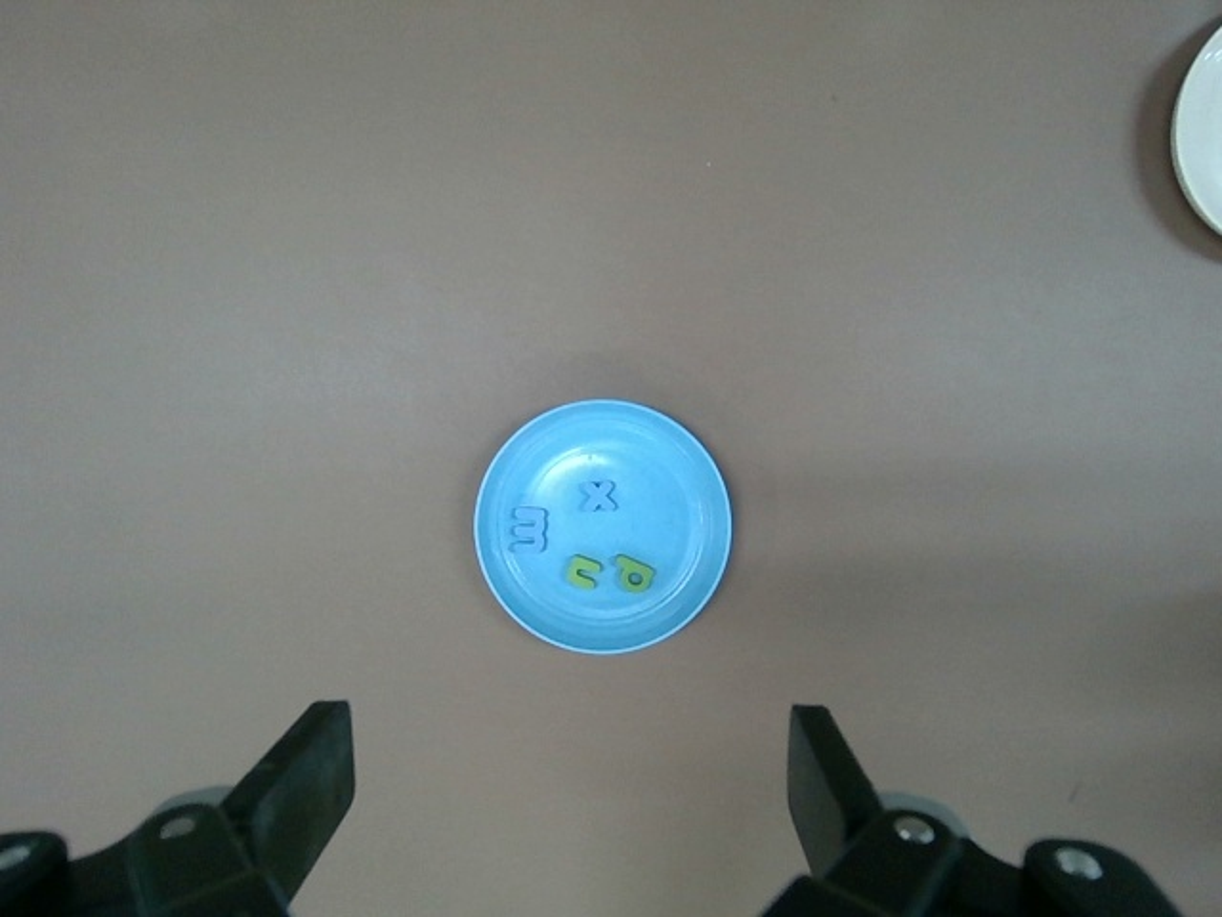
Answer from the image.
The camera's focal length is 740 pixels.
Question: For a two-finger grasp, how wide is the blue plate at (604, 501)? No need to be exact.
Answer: Just about 20 centimeters.

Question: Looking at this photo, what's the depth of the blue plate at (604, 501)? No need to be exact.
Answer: 59 centimeters or so.

